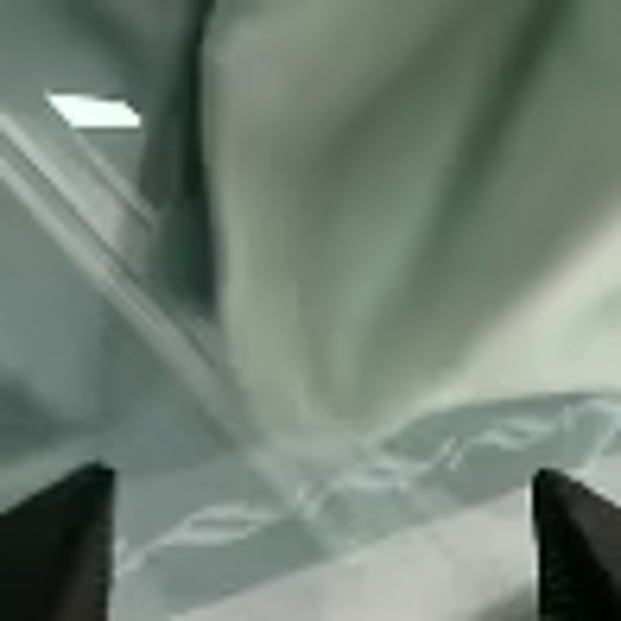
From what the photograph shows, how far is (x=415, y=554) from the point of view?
0.272m

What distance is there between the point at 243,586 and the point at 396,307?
2.44 inches

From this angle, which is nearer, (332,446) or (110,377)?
(110,377)

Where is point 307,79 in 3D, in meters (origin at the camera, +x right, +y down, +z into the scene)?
(0.000, -0.024, 0.158)

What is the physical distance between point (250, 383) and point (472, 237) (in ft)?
0.110

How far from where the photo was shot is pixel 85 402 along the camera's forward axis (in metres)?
0.174

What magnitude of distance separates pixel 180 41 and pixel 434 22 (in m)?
0.035

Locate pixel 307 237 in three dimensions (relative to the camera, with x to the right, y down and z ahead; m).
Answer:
(0.000, -0.009, 0.178)

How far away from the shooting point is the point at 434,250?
191 mm

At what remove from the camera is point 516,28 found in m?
0.180

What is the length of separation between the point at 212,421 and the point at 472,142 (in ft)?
0.158

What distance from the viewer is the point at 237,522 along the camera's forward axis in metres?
0.219

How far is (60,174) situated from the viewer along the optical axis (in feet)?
0.480

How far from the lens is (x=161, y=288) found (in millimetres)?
169

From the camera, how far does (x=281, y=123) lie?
0.160 metres

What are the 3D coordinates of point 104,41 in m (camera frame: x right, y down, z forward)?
(-0.019, -0.024, 0.138)

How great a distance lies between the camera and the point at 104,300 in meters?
0.163

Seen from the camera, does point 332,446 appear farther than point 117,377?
Yes

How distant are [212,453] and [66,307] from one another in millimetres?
46

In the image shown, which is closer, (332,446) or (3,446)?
(3,446)
